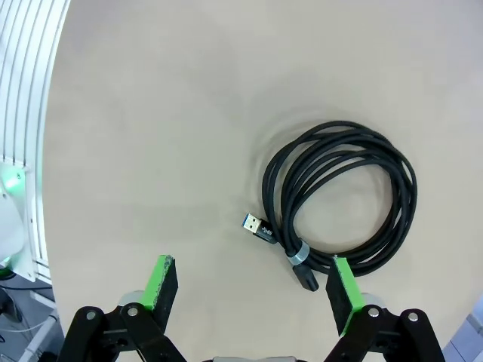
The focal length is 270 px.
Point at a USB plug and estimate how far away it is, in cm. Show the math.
Position in the image: (255, 225)
Edges: (244, 219), (271, 234)
Size in the image = √((271 − 244)² + (234 − 219)²) = 31 px
True size ≈ 2.6 cm
Depth = focal length × true size / size in the image = 270 × 2.6 / 31 = 22.6 cm
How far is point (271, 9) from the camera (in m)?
0.179
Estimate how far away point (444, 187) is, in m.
0.222
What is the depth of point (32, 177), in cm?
36.9
